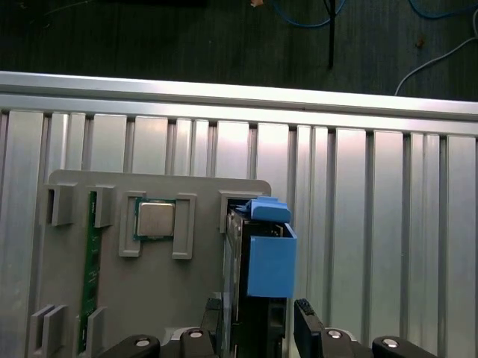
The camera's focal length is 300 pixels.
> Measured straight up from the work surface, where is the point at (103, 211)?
23 mm
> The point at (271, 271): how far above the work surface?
155 mm
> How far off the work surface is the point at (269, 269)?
155 mm
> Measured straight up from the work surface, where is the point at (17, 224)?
0 mm
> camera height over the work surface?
281 mm
